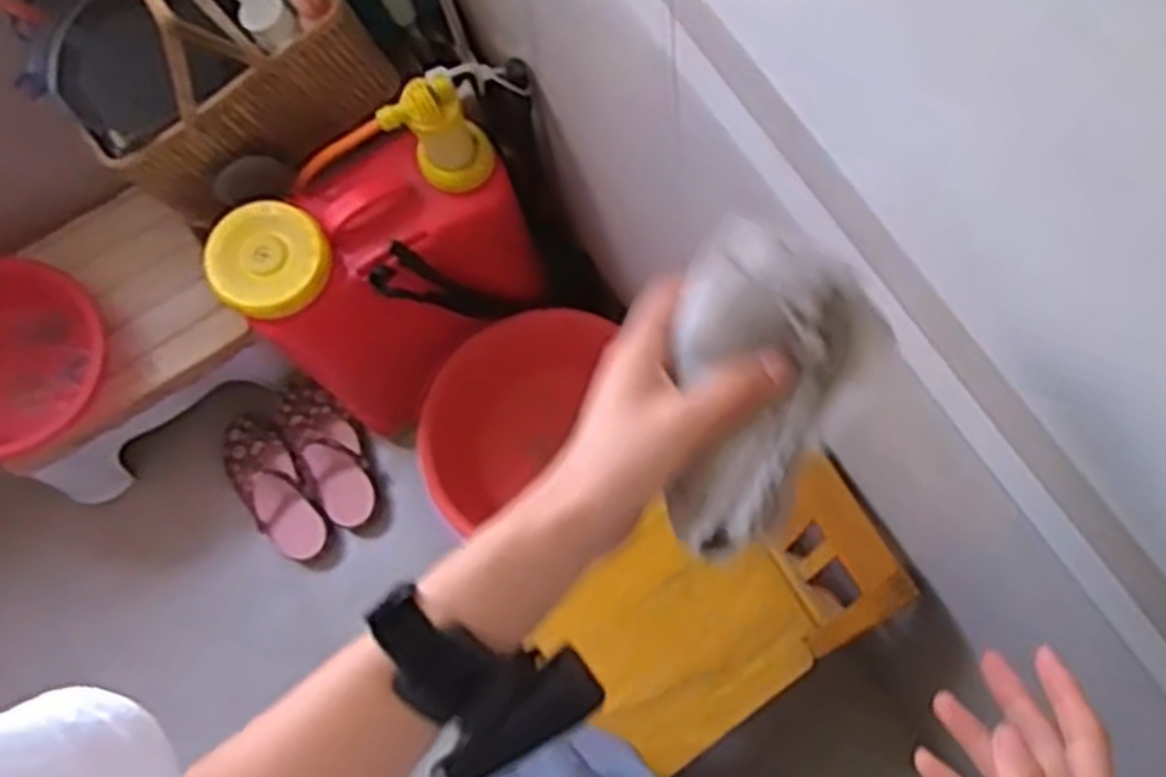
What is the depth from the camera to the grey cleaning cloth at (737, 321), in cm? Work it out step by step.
Opposite edges: (843, 263), (676, 536)
Physical size across the view ≈ 13.2 cm
Size in pixels = √((843 - 676)² + (536 - 263)²) = 320 px
Focal length ≈ 1010 px
Distance from the camera = focal length · physical size / size in pixels = 1010 · 13.2 / 320 = 41.7 cm
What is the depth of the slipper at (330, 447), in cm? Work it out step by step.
Opposite edges: (291, 379), (369, 529)
Physical size across the view ≈ 24.2 cm
Size in pixels = √((369 - 291)² + (529 - 379)²) = 169 px
Distance from the camera = focal length · physical size / size in pixels = 1010 · 24.2 / 169 = 144.6 cm
